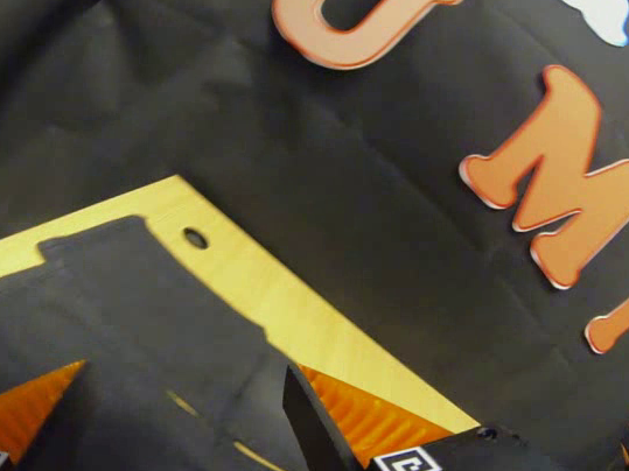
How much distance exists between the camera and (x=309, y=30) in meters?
0.590

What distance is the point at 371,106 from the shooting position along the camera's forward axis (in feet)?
2.025

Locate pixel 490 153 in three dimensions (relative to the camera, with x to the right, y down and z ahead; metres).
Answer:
(0.307, -0.143, 0.569)

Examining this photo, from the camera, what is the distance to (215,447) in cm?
35.4

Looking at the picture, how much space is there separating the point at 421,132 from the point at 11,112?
87.6 centimetres

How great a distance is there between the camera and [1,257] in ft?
1.048

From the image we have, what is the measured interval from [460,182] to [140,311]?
545mm

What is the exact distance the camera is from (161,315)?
0.460 meters

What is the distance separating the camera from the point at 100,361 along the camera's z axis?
0.334m

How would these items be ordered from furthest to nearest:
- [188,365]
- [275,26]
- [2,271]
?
[275,26], [188,365], [2,271]

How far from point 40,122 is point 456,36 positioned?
916mm

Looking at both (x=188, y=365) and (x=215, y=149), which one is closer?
(x=188, y=365)

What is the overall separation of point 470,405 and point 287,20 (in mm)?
997

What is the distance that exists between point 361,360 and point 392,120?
0.523 metres

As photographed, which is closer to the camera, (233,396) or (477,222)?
(233,396)

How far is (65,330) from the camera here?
32.8 cm

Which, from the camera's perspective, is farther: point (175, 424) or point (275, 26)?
point (275, 26)

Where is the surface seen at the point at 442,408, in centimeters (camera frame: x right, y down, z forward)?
(35.8, 48.0, 81.3)

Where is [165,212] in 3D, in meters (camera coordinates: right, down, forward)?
(-0.279, -0.048, 0.660)

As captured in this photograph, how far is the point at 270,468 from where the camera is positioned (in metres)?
0.375

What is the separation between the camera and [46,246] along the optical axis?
38.1 cm

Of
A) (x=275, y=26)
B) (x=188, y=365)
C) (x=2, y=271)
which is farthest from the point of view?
(x=275, y=26)

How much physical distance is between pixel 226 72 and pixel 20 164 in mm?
591
